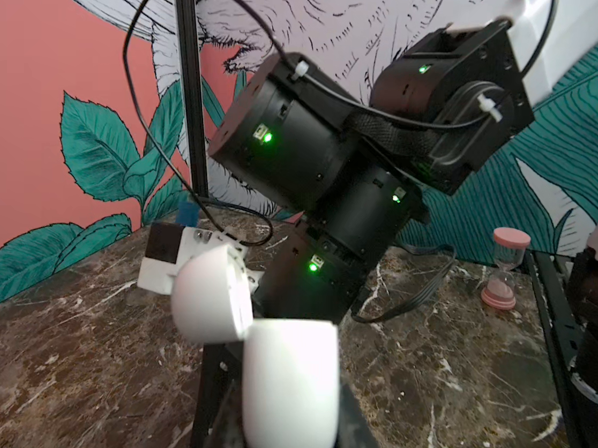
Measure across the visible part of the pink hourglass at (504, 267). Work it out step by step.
Physical span ~ 11.0 cm
Edge pixels: (495, 308), (513, 228)
Apparent span = sqrt((513 - 495)**2 + (308 - 228)**2) = 82 px
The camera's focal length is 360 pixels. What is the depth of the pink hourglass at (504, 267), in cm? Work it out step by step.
Distance = focal length * physical span / apparent span = 360 * 11.0 / 82 = 48.3 cm
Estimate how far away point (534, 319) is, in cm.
49.2
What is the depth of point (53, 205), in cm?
63.0
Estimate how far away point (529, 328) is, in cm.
47.7
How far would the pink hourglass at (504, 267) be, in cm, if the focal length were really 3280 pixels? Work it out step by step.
Distance = focal length * physical span / apparent span = 3280 * 11.0 / 82 = 440.0 cm
